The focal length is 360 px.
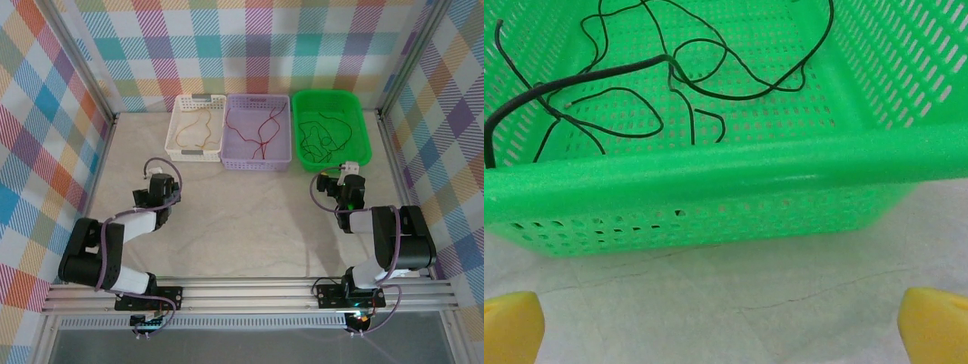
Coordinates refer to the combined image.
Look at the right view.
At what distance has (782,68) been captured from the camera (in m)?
0.257

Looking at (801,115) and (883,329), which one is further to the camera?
(801,115)

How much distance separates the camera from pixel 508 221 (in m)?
0.087

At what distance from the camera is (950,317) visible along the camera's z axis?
7.7 cm

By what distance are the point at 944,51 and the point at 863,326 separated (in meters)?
0.123

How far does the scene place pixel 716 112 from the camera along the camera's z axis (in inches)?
9.19

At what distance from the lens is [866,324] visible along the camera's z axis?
153mm

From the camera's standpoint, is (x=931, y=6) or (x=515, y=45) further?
(x=515, y=45)

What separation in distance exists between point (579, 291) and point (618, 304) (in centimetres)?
2.1

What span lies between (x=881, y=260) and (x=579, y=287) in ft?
0.471

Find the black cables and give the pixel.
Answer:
(686, 83)

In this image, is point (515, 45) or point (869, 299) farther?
point (515, 45)

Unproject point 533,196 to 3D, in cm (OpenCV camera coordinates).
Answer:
(-4.5, 0.3, 8.2)

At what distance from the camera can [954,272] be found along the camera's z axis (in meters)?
0.166

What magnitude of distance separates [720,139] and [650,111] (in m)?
0.055

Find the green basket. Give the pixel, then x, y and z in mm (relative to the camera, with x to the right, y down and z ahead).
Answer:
(700, 178), at (-6, -1, 82)

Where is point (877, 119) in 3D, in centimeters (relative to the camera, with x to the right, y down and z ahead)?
(8.5, -3.5, 20.1)

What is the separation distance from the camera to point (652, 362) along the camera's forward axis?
0.482ft

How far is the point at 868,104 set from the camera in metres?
0.210
